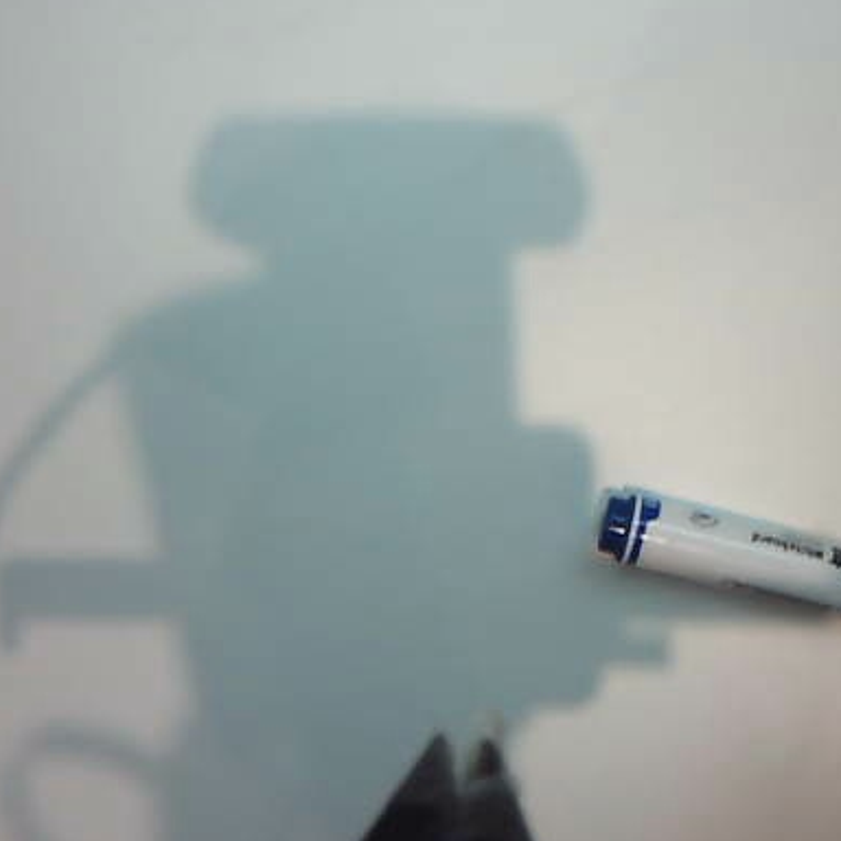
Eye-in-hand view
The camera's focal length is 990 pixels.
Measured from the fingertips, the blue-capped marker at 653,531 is 0.123 m away.
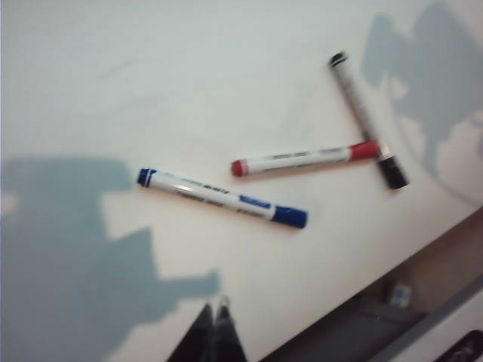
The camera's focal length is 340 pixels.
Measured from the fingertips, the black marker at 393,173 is 0.286 m away.
